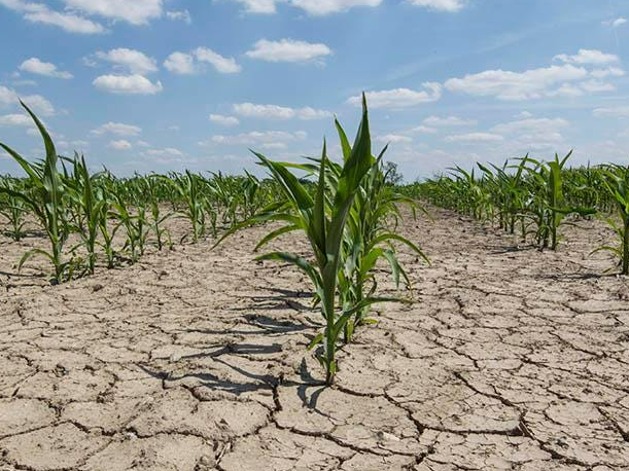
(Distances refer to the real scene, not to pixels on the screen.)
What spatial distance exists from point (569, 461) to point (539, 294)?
1486 mm

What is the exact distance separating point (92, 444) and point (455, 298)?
1.71m

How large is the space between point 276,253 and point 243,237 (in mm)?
3191

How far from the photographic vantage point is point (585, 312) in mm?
2344

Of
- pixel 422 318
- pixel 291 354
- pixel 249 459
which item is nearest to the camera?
pixel 249 459

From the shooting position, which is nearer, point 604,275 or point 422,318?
point 422,318

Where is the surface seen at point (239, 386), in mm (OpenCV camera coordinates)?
(-207, 414, 1590)

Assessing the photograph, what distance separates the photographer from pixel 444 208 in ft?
29.4

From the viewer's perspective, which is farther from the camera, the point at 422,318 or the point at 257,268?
the point at 257,268

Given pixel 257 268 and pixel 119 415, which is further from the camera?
pixel 257 268

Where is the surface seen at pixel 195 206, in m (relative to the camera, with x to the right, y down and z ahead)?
(-0.87, -0.21, 4.21)

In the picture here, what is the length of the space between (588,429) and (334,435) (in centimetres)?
59

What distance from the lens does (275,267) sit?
3.33 meters

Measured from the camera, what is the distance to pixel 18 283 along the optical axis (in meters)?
2.82

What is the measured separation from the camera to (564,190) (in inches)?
231

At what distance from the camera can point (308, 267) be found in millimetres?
1560

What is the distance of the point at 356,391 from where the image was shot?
5.15ft

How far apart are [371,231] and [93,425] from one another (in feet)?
5.99

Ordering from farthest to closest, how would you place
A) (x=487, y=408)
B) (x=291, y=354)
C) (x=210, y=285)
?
(x=210, y=285)
(x=291, y=354)
(x=487, y=408)

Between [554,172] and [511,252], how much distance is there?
1.89ft

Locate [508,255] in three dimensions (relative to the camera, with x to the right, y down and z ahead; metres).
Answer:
(1.22, 0.13, 3.73)

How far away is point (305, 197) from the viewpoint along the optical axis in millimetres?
1619

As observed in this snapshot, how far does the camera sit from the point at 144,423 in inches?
54.4
